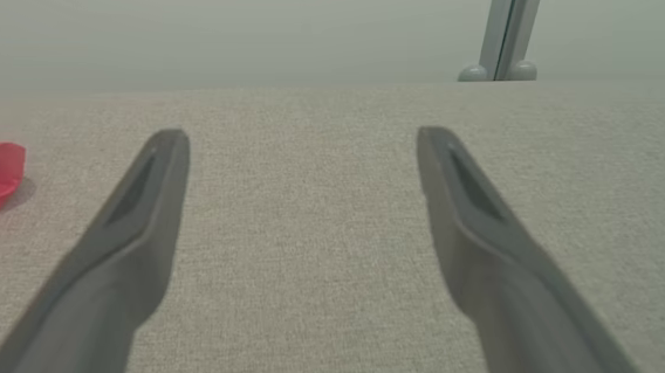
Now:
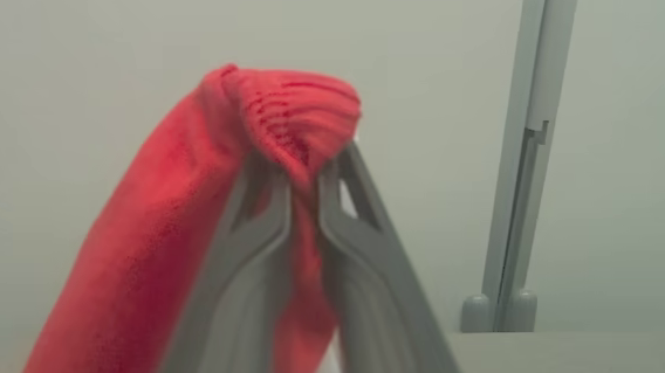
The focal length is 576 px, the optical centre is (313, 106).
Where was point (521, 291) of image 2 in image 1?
[521, 63]
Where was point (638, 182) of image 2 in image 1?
out of view
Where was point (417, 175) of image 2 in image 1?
out of view
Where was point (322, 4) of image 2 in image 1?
out of view
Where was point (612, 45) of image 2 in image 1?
out of view
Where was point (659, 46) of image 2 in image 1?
out of view
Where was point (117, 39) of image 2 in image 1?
out of view
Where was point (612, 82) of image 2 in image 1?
out of view
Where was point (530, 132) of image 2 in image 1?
out of view
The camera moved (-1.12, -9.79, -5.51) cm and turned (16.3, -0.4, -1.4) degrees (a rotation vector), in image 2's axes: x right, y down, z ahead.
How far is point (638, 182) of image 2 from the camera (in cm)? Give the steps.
Same point in image 1: out of view, so can't triangulate
Depth by eye ≈ 81.7 cm
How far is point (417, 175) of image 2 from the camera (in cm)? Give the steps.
Same point in image 1: out of view, so can't triangulate
Depth by eye ≈ 77.6 cm
